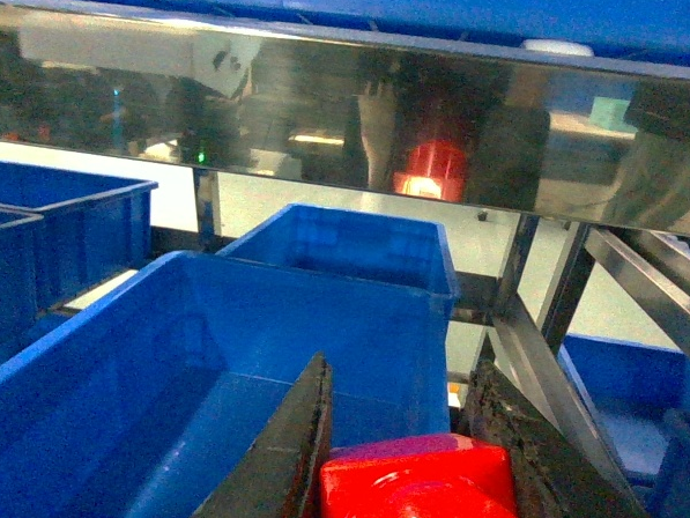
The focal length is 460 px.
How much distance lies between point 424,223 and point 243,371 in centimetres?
50.8

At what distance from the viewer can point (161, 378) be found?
558 millimetres

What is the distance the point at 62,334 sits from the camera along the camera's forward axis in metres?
0.383

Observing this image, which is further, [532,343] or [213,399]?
[532,343]

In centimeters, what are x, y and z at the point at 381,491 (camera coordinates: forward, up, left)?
(6.7, -3.4, -0.5)

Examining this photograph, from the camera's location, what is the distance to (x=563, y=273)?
86.8 centimetres

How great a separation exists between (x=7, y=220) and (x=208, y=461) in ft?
1.577

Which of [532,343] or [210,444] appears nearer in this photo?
[210,444]

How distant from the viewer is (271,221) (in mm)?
830

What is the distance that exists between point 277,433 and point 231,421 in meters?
0.507

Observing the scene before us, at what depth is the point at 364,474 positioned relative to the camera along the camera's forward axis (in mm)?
69

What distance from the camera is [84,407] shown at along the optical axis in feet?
1.374

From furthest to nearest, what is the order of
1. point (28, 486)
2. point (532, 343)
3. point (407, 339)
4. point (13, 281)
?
point (532, 343)
point (13, 281)
point (407, 339)
point (28, 486)

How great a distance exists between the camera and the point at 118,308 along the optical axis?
44.9cm

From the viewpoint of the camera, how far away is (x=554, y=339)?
926mm

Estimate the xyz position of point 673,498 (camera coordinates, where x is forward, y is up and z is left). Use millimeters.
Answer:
(626, -334, -456)

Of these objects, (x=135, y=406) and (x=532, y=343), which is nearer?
(x=135, y=406)

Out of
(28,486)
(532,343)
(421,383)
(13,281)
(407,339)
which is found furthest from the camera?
(532,343)

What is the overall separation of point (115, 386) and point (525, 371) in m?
0.623

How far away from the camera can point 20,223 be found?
646 millimetres

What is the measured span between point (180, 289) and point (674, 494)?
71.9cm

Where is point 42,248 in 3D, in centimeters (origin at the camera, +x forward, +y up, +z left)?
(72.2, 1.7, 46.6)

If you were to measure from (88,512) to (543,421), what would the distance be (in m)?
0.471
